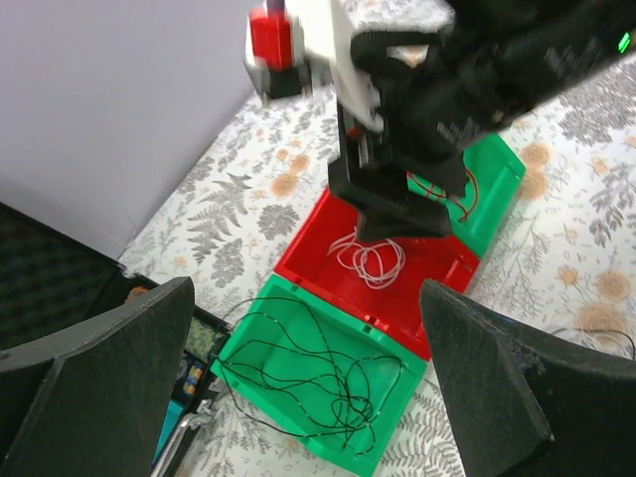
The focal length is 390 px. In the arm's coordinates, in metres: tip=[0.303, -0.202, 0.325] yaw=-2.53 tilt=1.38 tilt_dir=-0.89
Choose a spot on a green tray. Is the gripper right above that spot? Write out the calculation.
Green tray: pixel (383, 397)
Going straight down, the gripper lands at: (399, 385)
Gap right in the picture ≈ -0.016 m
Gap up in the picture ≈ -0.009 m
Picture right, in the arm's axes = (cos(yaw), sin(yaw)) = (cos(-2.53), sin(-2.53)) = (-0.819, -0.574)
Picture up, in the arm's axes = (-sin(yaw), cos(yaw)) = (0.574, -0.819)
Move = gap right × picture right + gap up × picture up = -0.016 × (-0.819, -0.574) + (-0.009) × (0.574, -0.819) = (0.008, 0.017) m
New position = tip + move = (0.303, -0.202) + (0.008, 0.017) = (0.311, -0.185) m
Distance to move = √(0.008² + 0.017²) = 0.019 m
Lined up (within 0.02 m)? 0.019 < 0.02, so yes
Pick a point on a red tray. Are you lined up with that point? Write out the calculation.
Red tray: pixel (444, 260)
Going straight down, the gripper lands at: (399, 385)
Gap right in the picture ≈ 0.059 m
Gap up in the picture ≈ 0.132 m
Picture right, in the arm's axes = (cos(yaw), sin(yaw)) = (cos(-2.53), sin(-2.53)) = (-0.819, -0.574)
Picture up, in the arm's axes = (-sin(yaw), cos(yaw)) = (0.574, -0.819)
Move = gap right × picture right + gap up × picture up = 0.059 × (-0.819, -0.574) + 0.132 × (0.574, -0.819) = (0.027, -0.142) m
New position = tip + move = (0.303, -0.202) + (0.027, -0.142) = (0.330, -0.344) m
Distance to move = √(0.027² + (-0.142)²) = 0.145 m
Lined up (within 0.02 m)? 0.145 ≥ 0.02, so no
